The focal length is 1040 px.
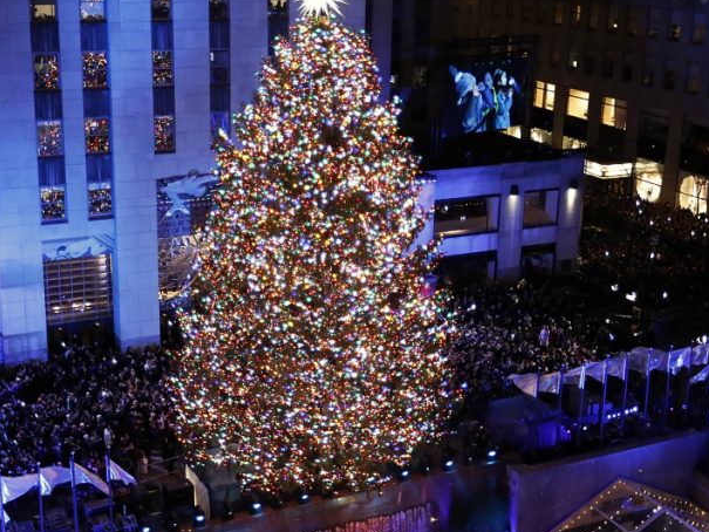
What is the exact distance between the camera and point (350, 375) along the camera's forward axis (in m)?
24.3

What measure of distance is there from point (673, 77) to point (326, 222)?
4306 cm

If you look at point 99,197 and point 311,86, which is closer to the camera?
point 311,86

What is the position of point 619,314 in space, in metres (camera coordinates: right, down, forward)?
(10.35, 1.90, 41.26)

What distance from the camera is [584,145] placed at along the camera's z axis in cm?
6684

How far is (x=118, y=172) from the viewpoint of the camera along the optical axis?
37400 millimetres

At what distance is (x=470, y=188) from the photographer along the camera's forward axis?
45.4m

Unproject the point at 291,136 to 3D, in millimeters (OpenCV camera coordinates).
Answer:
(-1423, -2910, 23397)

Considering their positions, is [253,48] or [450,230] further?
[450,230]

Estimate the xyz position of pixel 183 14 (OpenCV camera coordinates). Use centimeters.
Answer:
(-610, -896, 3694)

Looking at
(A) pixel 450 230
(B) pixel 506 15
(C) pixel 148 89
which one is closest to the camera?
(C) pixel 148 89

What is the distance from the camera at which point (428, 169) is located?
45.2 meters

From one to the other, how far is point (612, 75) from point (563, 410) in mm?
38670

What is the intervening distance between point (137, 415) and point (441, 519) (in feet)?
29.7

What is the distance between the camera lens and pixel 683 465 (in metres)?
30.3

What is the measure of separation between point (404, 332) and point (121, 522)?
835 centimetres

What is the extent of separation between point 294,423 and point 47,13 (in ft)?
61.4

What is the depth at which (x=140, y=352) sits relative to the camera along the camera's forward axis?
3652 centimetres

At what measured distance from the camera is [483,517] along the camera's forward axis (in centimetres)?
2850

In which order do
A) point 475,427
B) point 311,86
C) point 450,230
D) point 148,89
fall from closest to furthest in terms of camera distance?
point 311,86 < point 475,427 < point 148,89 < point 450,230

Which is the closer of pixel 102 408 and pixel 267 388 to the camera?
pixel 267 388

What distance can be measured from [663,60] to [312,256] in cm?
4387

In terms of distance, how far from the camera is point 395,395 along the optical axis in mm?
25265
